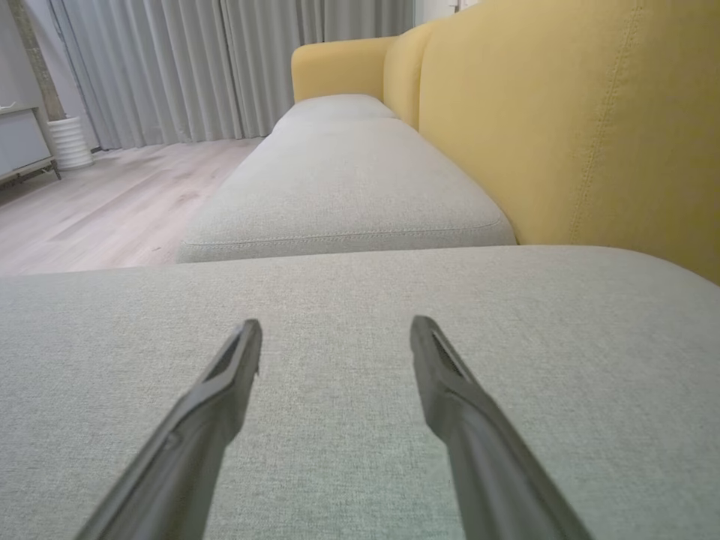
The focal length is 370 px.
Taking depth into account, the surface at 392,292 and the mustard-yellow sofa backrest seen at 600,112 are 0.36 m apart.
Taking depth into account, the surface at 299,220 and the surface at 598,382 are 0.45 m apart.
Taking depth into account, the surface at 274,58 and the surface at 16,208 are 2.31 m apart.
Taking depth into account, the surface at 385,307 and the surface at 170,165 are 2.89 m apart.
